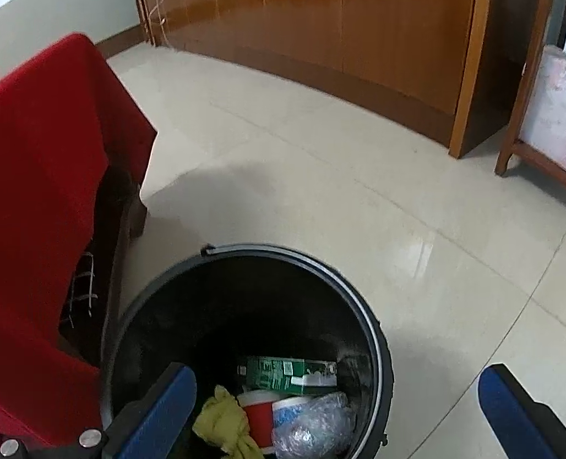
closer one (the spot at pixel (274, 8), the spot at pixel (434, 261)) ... the spot at pixel (434, 261)
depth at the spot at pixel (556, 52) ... 462mm
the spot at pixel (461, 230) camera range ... 597mm
